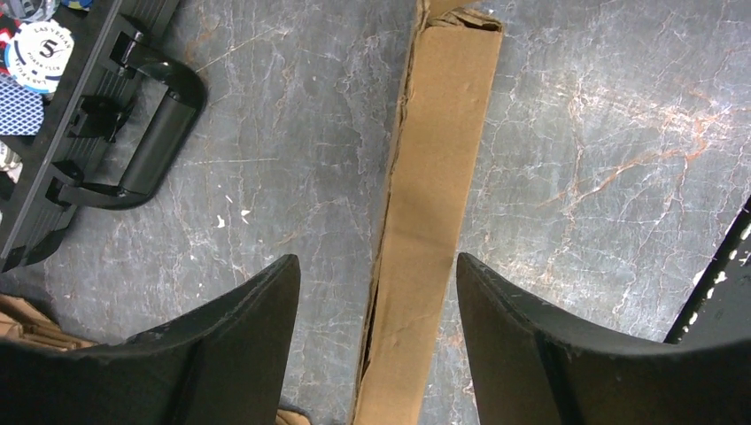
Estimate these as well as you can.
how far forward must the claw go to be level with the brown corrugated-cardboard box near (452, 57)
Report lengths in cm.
5.0 centimetres.
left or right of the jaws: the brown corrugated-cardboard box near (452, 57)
Right.
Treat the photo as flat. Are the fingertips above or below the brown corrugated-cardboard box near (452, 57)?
Below.
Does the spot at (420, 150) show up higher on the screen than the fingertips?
Yes.
